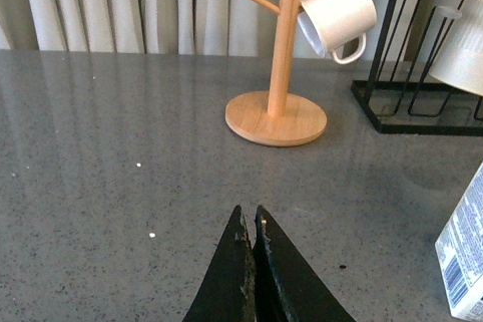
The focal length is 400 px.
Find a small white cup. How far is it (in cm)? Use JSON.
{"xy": [338, 15], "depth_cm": 42.0}
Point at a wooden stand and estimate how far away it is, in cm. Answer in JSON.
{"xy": [276, 116], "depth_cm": 49.7}
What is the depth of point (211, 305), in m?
0.066
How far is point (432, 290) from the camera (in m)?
0.298
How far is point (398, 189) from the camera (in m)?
0.403
